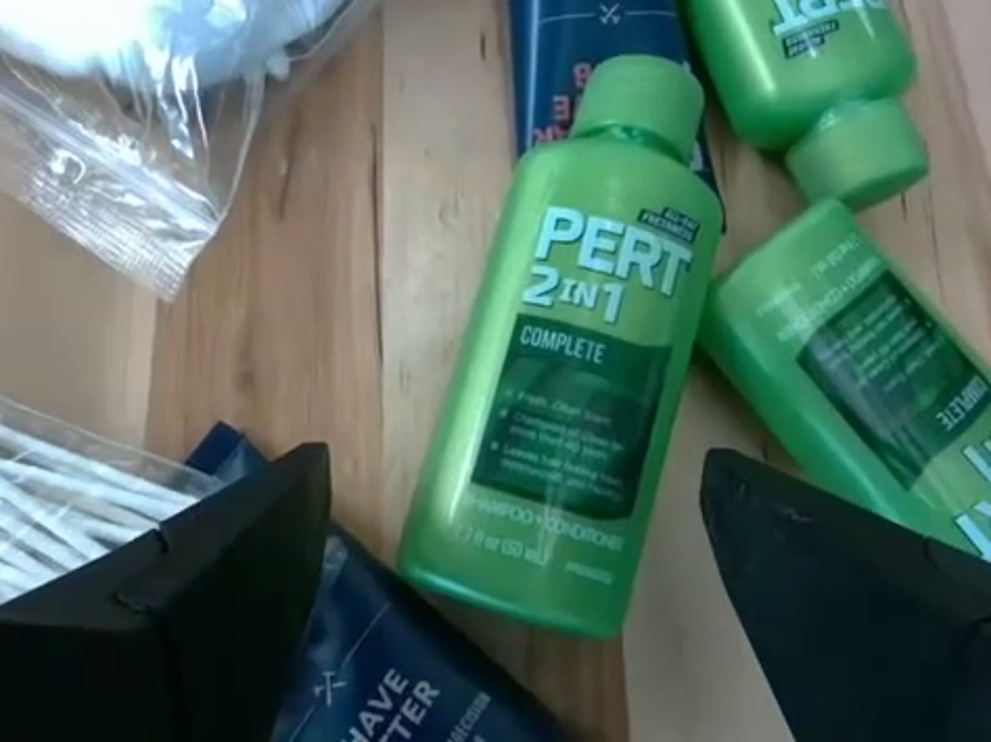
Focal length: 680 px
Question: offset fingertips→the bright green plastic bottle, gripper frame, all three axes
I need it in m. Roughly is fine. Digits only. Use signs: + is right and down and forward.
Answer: (0.01, -0.02, 0.00)

